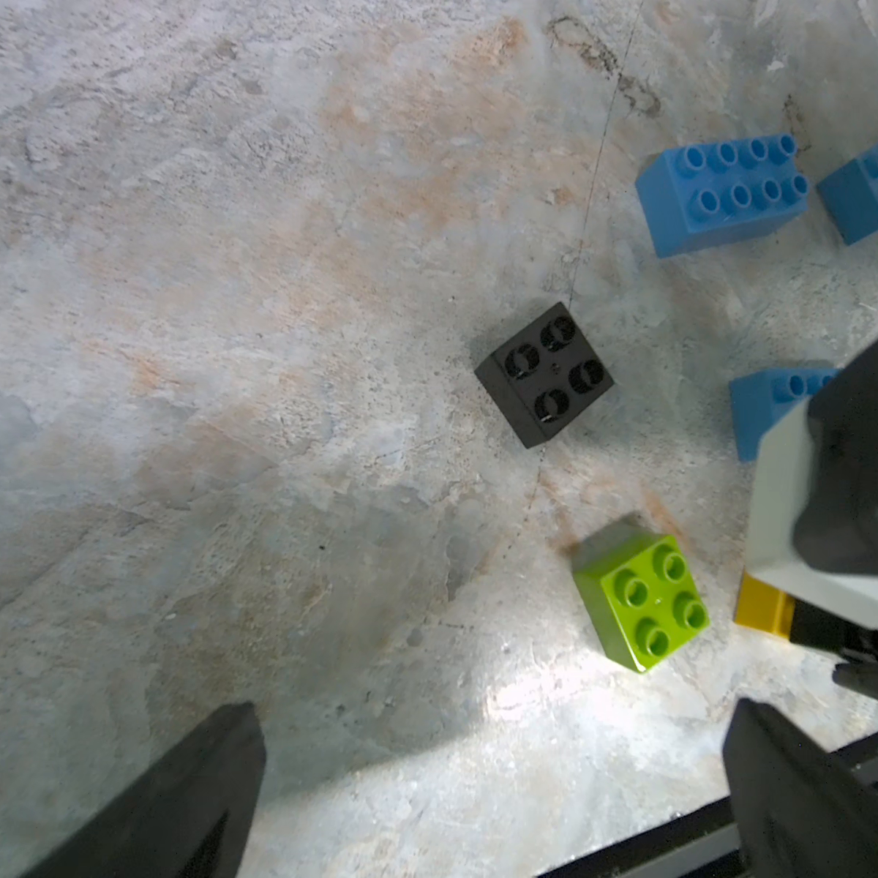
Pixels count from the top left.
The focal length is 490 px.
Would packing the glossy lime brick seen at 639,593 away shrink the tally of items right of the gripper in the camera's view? Yes.
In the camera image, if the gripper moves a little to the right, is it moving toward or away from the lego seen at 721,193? Toward.
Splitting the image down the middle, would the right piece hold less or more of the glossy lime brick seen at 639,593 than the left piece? More.
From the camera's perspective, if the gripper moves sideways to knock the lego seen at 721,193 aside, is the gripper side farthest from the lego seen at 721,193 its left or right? Left.
